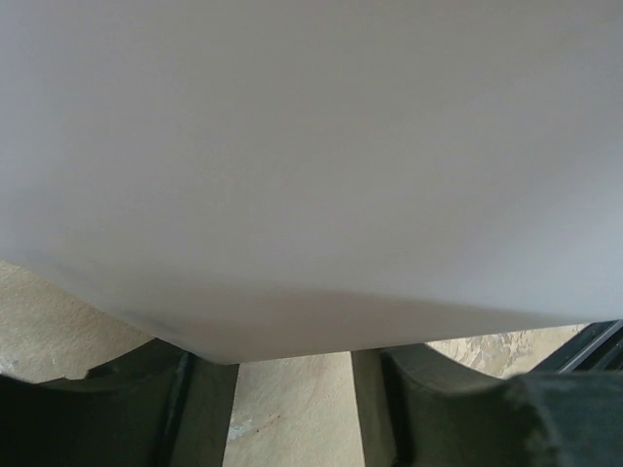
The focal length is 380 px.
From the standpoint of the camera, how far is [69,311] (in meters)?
0.122

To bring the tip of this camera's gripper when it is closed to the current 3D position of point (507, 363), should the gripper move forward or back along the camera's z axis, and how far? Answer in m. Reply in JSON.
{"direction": "forward", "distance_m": 0.132}

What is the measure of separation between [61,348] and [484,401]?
129 mm

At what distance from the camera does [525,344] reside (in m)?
0.296

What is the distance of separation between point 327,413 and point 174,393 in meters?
0.127

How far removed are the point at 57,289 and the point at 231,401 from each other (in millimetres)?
66

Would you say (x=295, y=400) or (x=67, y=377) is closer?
(x=67, y=377)

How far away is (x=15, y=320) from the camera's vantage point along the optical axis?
114mm

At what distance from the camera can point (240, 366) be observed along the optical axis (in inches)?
6.17

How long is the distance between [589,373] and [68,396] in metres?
0.053

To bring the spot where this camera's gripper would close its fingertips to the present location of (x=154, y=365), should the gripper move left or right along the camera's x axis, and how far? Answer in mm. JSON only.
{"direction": "left", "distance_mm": 26}

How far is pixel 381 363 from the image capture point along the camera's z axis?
8.3 centimetres

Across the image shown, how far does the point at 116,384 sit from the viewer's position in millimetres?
62

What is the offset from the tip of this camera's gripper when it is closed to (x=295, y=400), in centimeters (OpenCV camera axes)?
(-0.2, 5.0, 2.4)

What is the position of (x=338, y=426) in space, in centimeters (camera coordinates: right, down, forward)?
(1.0, 9.4, 18.6)

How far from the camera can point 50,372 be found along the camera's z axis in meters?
0.119

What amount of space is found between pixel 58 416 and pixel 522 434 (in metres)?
0.051

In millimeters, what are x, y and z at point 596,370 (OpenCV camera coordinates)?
(279, 134, 376)

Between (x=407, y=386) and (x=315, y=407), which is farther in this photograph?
(x=315, y=407)

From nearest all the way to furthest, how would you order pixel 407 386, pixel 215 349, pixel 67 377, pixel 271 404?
pixel 407 386 < pixel 215 349 < pixel 67 377 < pixel 271 404

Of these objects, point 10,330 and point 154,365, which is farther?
point 10,330

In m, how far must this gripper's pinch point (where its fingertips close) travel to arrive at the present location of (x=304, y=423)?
0.068

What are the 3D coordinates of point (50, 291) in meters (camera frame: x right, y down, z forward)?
(-0.085, 0.017, 0.119)

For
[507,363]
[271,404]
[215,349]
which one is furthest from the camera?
[507,363]

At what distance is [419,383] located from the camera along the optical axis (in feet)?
0.209

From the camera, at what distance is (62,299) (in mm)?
121
